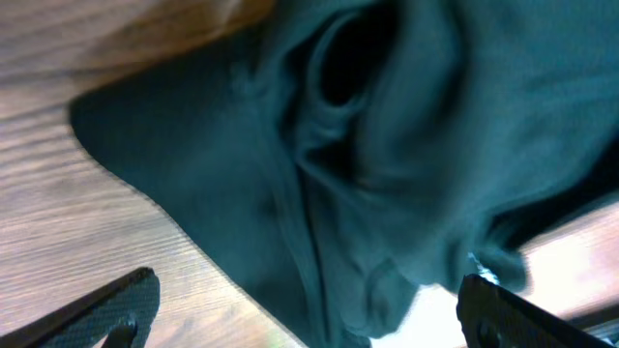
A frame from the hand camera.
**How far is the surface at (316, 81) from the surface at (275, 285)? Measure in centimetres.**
~13 centimetres

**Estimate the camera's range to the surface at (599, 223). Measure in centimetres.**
25 centimetres.

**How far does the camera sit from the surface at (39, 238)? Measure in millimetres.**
Approximately 142 millimetres.

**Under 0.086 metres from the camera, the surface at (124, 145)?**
No

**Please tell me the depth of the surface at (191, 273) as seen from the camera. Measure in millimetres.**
It's 177 millimetres away.

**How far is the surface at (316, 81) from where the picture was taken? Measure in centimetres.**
Roughly 12 centimetres.

